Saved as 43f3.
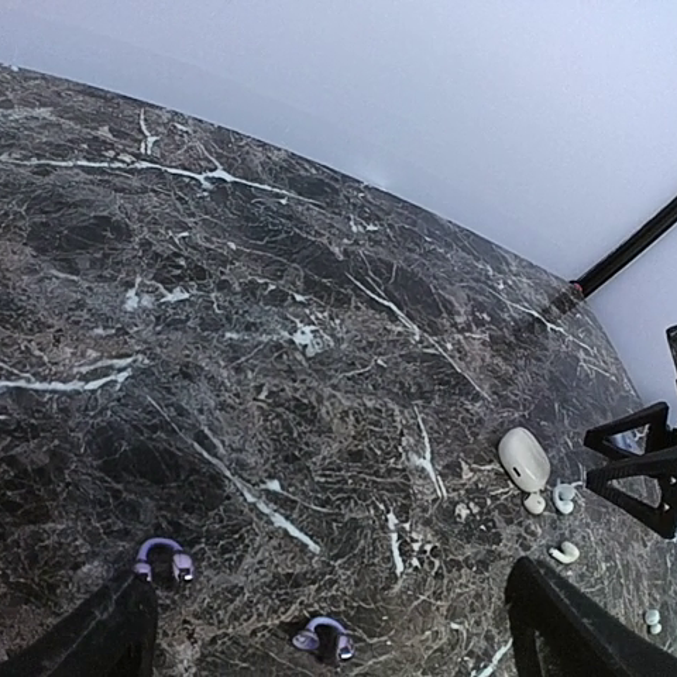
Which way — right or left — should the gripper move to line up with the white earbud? Right.
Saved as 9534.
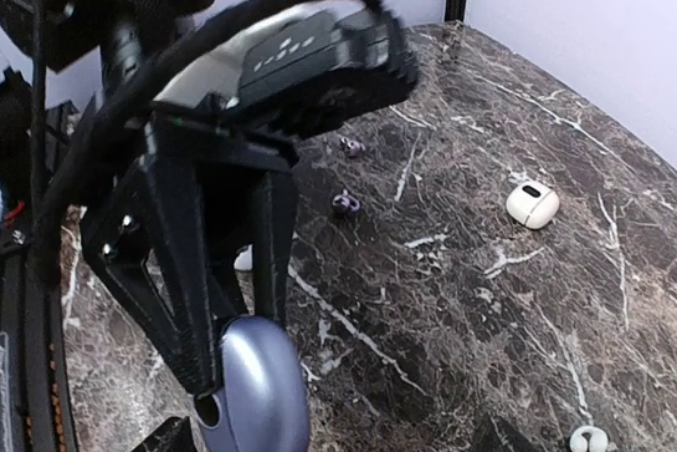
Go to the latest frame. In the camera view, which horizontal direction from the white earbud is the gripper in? Left.
